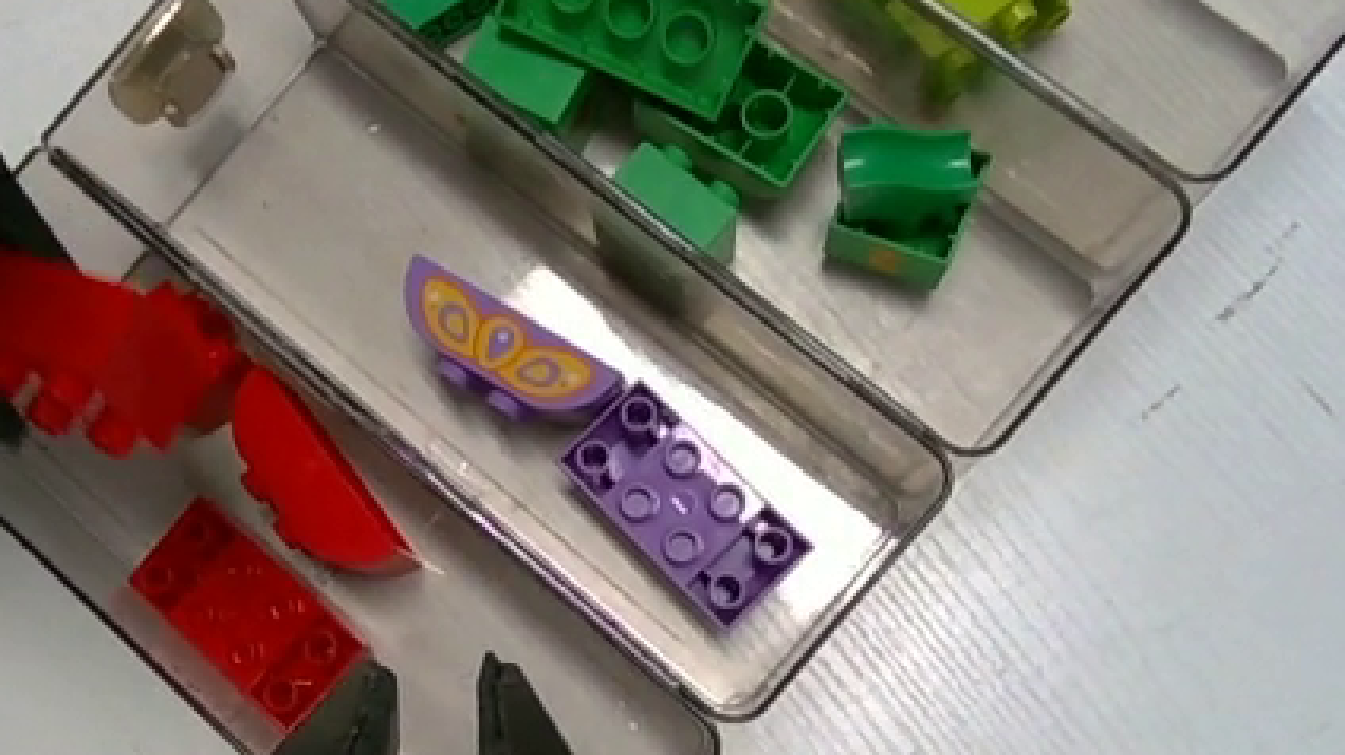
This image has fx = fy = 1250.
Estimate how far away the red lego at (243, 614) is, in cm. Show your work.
Real span ~ 3.2 cm
Opposite edges: (206, 656), (285, 570)
Span in pixels = sqrt((285 - 206)**2 + (656 - 570)**2) = 117 px
Depth = focal length * real span / span in pixels = 1250 * 3.2 / 117 = 34.2 cm
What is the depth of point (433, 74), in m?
0.31
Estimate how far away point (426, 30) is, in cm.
35.4
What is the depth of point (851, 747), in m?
0.32
